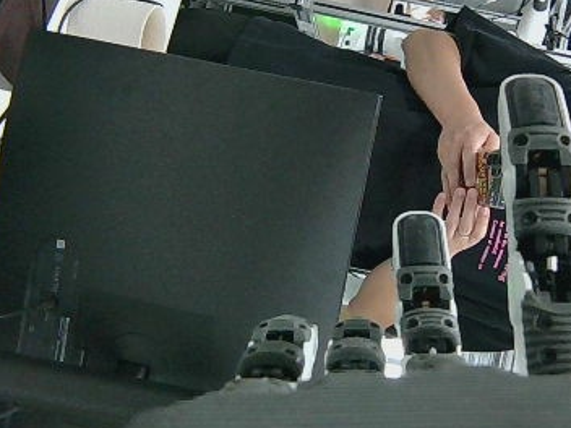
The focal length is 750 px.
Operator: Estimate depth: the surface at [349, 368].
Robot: ~0.213 metres
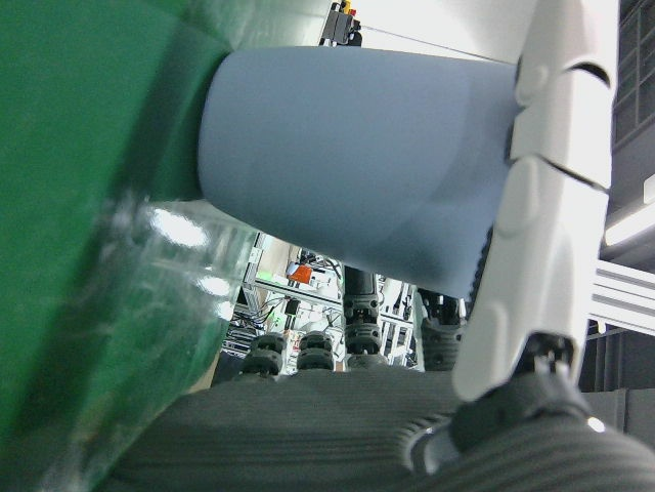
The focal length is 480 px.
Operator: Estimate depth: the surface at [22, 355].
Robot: ~0.080 metres
